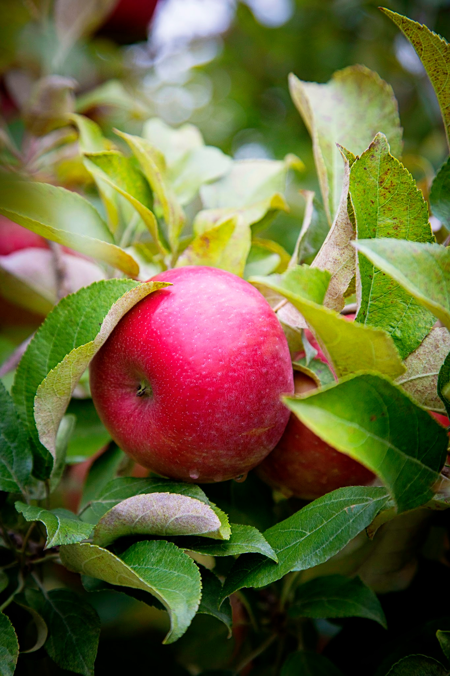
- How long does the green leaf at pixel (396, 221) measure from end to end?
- I make the green leaf at pixel (396, 221) about 7.7 cm.
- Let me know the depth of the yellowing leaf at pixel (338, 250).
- That's 28.2 cm.
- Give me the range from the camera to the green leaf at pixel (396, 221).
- I'd estimate 27.4 cm.
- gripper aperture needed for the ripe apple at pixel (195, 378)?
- My estimate is 7.6 cm.
